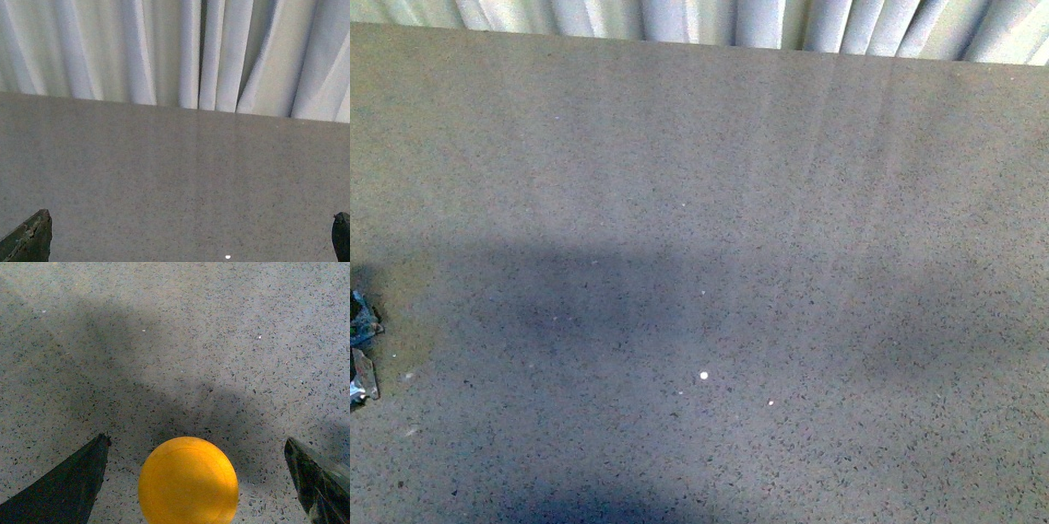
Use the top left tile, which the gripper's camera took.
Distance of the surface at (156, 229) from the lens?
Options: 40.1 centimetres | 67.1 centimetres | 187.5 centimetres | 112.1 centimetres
40.1 centimetres
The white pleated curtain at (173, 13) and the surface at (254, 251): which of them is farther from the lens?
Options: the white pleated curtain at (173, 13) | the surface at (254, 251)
the white pleated curtain at (173, 13)
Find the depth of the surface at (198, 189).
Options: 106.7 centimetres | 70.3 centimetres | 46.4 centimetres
46.4 centimetres
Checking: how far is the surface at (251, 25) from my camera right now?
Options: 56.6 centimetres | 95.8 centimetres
56.6 centimetres
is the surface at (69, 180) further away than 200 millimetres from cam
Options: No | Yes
Yes
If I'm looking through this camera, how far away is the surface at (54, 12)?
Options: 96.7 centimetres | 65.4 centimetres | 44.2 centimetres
65.4 centimetres
